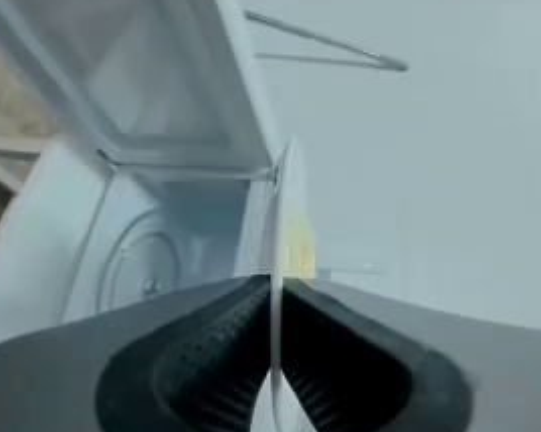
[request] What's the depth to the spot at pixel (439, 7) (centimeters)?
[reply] 80.8 centimetres
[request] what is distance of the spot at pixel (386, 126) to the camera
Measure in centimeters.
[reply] 71.0 centimetres
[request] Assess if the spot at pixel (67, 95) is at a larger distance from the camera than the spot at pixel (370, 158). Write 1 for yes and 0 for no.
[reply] 0
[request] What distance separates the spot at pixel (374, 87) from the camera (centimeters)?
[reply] 75.0 centimetres
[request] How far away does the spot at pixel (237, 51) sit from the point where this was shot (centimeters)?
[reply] 18.7 centimetres
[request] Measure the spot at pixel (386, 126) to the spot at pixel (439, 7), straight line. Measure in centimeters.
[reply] 57.6 centimetres
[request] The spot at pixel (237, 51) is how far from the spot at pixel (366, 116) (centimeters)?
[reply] 62.1 centimetres
